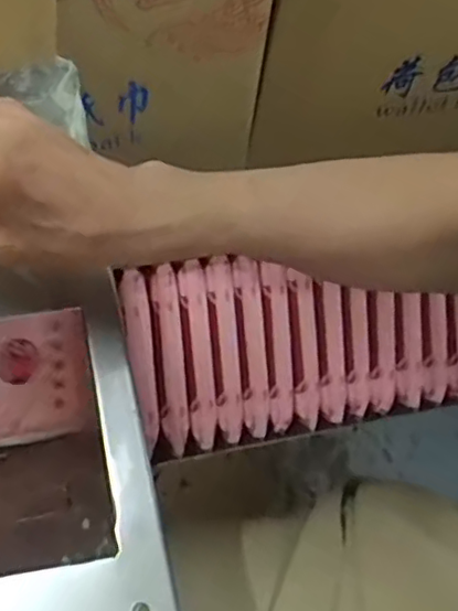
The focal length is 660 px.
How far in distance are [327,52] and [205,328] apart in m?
0.35

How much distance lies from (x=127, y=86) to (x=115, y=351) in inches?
12.95

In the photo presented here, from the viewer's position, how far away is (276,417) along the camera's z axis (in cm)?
45.2

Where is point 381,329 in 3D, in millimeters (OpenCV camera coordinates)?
(98, 12, 461)

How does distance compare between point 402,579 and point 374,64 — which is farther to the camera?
point 374,64

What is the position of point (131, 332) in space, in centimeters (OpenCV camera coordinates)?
(-6.2, 1.6, 41.8)

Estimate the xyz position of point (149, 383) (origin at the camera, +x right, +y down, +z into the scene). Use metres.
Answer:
(-0.052, 0.047, 0.428)

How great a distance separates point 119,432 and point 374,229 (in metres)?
0.17

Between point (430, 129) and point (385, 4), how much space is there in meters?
0.20

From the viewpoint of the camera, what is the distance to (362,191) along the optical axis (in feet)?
1.18

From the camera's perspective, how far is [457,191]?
0.36m

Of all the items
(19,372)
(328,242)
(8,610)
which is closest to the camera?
(8,610)

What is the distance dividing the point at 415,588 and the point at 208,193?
273 mm

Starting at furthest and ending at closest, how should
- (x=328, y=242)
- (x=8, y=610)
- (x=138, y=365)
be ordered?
(x=138, y=365), (x=328, y=242), (x=8, y=610)

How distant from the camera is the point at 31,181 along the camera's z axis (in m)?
0.29

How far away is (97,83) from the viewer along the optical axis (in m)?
0.58

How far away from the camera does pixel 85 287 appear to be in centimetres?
36.2

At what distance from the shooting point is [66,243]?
305 millimetres

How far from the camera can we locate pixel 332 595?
1.491 feet

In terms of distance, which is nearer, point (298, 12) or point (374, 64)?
point (298, 12)

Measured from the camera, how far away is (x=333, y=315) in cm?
45.2

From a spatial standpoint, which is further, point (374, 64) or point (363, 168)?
point (374, 64)

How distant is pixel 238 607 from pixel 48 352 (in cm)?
21.2
